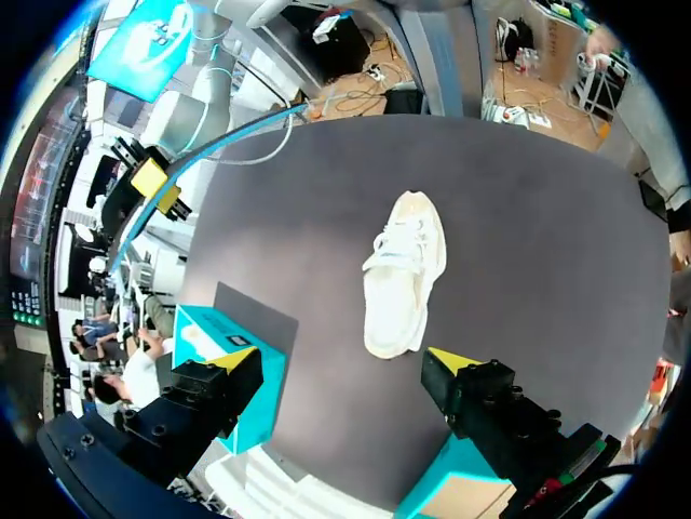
Q1. Depth to pixel column 350, row 322, please. Answer in centimeters. Return JSON.
A1. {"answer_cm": 45.1}

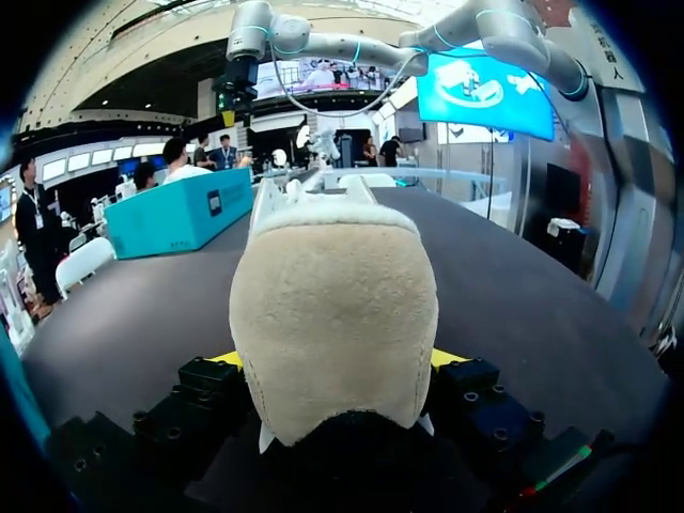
Q2. Depth to pixel column 420, row 103, please. Answer in centimeters. Return JSON.
A2. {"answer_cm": 123.1}

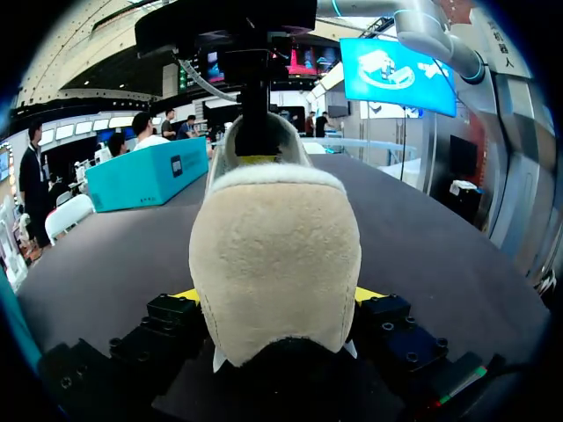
Q3. Depth to pixel column 435, row 160, please. Answer in centimeters. Return JSON.
A3. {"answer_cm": 120.4}

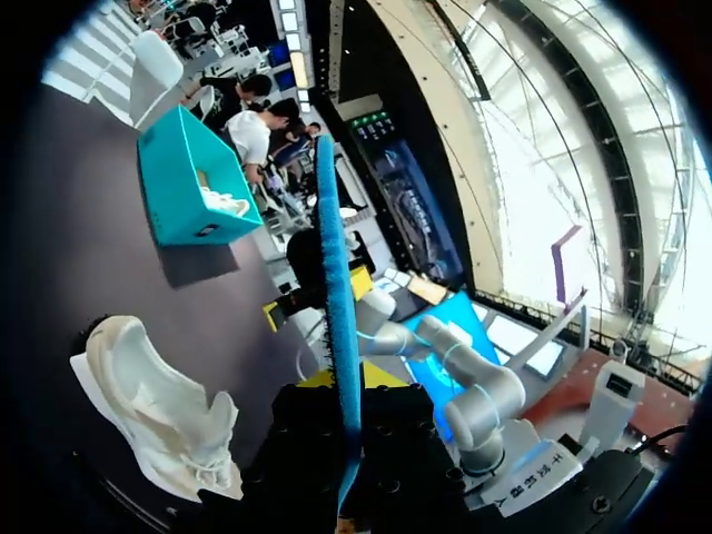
Q4. Depth to pixel column 365, row 139, please. Answer in centimeters. Return JSON.
A4. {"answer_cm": 637.2}

